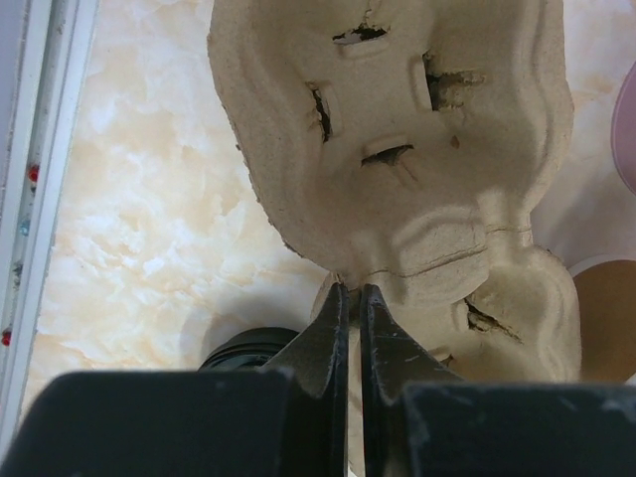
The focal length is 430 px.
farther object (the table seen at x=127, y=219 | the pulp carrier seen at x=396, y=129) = the table
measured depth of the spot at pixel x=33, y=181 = 24.7 cm
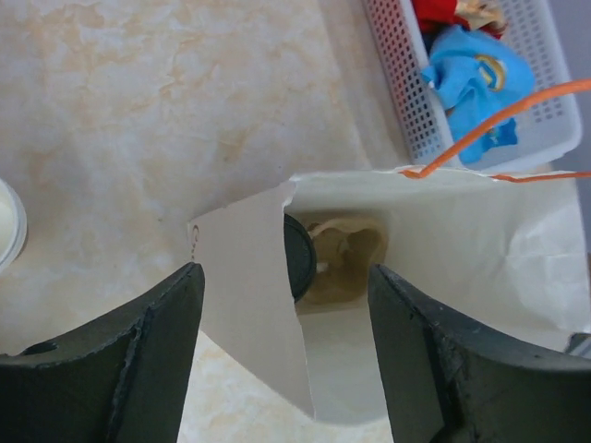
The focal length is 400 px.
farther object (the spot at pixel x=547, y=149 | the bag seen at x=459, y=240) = the spot at pixel x=547, y=149
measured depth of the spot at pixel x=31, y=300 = 35.8 cm
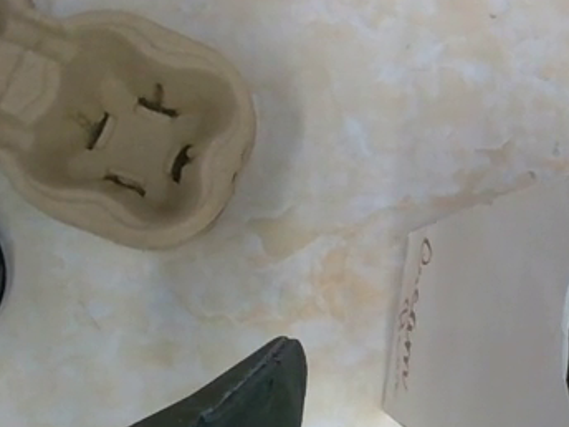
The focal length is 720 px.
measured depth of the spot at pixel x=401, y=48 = 46.3 cm
